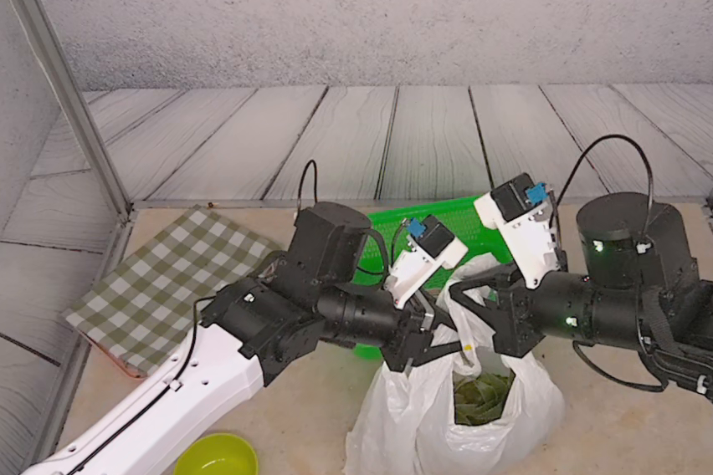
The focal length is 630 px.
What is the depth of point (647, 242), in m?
0.431
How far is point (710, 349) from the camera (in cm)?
42.3
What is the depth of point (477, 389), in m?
0.787
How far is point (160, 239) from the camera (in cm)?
116.9
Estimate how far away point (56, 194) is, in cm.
104.9
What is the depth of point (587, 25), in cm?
99.9
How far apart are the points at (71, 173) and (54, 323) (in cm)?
26.3
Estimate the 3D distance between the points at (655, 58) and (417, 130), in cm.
41.4
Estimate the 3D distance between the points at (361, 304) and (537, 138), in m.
0.692
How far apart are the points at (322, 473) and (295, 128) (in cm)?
59.7
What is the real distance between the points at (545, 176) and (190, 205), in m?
0.697
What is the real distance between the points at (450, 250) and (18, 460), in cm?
76.1
